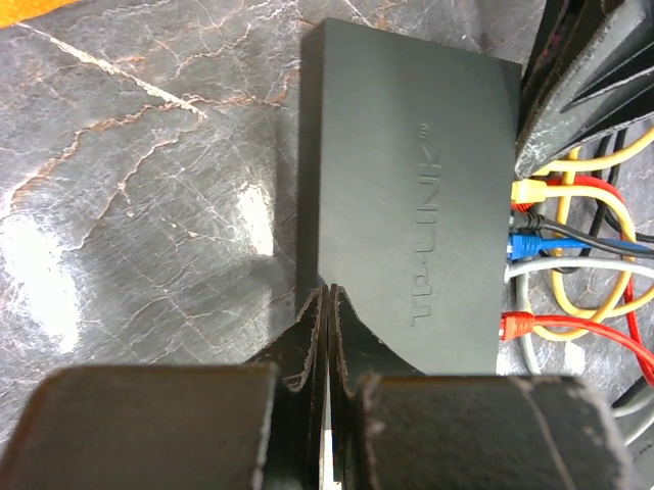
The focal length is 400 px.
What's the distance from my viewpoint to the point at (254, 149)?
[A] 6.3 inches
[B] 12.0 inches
A
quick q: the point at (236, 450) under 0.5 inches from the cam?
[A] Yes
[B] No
B
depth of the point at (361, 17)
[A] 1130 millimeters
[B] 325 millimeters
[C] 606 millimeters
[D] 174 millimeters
D
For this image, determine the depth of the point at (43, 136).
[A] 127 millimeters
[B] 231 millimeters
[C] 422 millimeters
A
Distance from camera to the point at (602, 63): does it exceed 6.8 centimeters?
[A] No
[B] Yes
B
